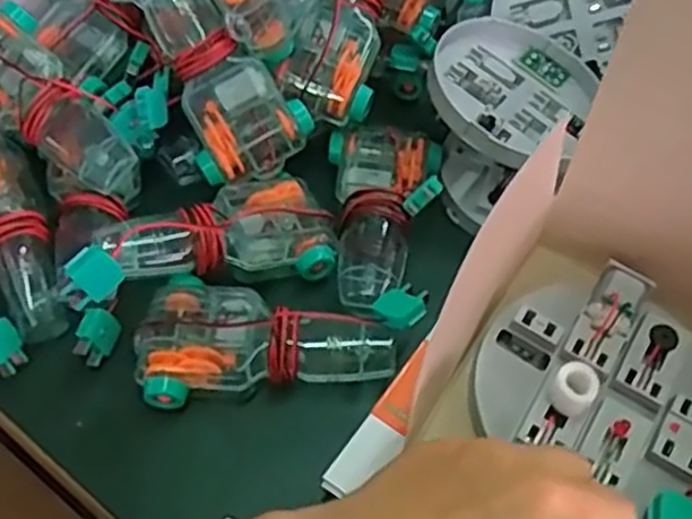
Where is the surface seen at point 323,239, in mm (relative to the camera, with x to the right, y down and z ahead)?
(-12, -11, 423)

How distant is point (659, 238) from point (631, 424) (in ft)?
0.262

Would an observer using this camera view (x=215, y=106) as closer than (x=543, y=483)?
No

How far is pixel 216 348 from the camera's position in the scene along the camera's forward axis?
38.4 centimetres

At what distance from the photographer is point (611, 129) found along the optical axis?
1.051 ft

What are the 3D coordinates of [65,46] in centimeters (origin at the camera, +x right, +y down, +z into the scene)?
(-16.3, -12.3, 44.8)

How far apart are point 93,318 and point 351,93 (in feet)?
0.607

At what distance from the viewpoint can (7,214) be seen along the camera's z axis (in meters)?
0.394

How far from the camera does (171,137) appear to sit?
444mm

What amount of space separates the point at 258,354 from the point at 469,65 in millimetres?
208

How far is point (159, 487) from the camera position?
0.387m

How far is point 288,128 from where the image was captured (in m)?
0.428

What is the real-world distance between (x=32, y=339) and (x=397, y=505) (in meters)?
0.227

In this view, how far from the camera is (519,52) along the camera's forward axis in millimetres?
469

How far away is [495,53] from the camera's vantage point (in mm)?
464

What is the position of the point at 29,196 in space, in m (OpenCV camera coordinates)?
(-0.176, -0.035, 0.435)

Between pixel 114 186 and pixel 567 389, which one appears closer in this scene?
pixel 567 389

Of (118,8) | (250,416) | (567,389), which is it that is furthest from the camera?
(118,8)

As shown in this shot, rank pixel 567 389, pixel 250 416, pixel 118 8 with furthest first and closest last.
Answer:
pixel 118 8 > pixel 250 416 > pixel 567 389

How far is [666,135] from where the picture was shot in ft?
1.032

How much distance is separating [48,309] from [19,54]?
137 millimetres

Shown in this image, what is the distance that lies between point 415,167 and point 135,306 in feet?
0.560

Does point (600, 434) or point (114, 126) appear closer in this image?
point (600, 434)
